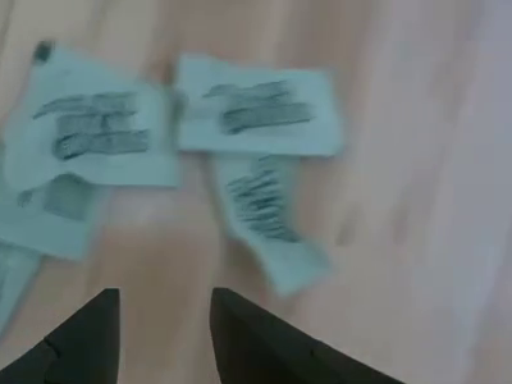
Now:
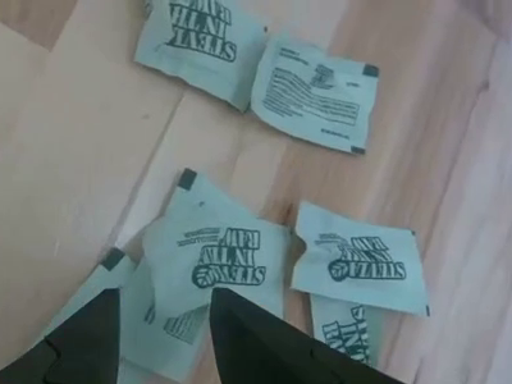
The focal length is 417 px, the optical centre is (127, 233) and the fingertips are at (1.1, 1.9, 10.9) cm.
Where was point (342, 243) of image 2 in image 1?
[237, 93]
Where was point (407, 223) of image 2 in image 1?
[317, 62]
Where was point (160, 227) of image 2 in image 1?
[18, 105]
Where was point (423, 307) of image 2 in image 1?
[340, 148]
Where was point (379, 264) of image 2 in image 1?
[281, 108]
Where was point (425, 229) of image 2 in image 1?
[340, 66]
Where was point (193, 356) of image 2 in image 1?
[85, 233]
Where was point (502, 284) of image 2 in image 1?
[444, 107]
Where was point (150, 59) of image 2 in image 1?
out of view
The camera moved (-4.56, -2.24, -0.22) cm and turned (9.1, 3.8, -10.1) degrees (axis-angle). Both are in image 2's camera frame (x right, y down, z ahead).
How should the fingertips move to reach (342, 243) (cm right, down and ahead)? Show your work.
In image 1: (237, 93)
Lens distortion: small
Without the rotation = (237, 93) rotated by (-9.1, -3.8, 10.1) degrees = (221, 183)
Disparity in x = 221 - 342 = -121 px
Pixels from centre = 221 - 127 = 94 px
Depth = (focal length × move right - pixels from centre × move ahead) / disparity = (417 × (-4.56) - 94 × (-0.22)) / (-121) = (-1901.52 - (-20.68)) / (-121) = -1880.84 / (-121) = 15.5 cm
Right of the camera = (x - centre x) × depth / focal length = (342 - 127) × 15.5 / 417 = 8.0 cm
Down from the camera = (y - centre y) × depth / focal length = (243 - 233) × 15.5 / 417 = 0.4 cm
From the fingertips = (right, down, depth) - fingertips = (8.0, 0.4, 15.5) - (1.1, 1.9, 10.9) = (6.9, -1.5, 4.6) cm
Between the fingers? no
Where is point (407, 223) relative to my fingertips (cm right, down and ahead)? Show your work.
In image 1: (317, 62)
Lens distortion: small
Without the rotation = (317, 62) rotated by (-9.1, -3.8, 10.1) degrees = (297, 169)
Disparity in x = 297 - 407 = -110 px
Pixels from centre = 297 - 127 = 170 px
Depth = (focal length × move right - pixels from centre × move ahead) / disparity = (417 × (-4.56) - 170 × (-0.22)) / (-110) = (-1901.52 - (-37.4)) / (-110) = -1864.12 / (-110) = 16.9 cm
Right of the camera ≈ 11.5 cm
Down from the camera ≈ -0.4 cm
From the fingertips = (right, down, depth) - fingertips = (11.5, -0.4, 16.9) - (1.1, 1.9, 10.9) = (10.4, -2.3, 6.0) cm
Between the fingers? no
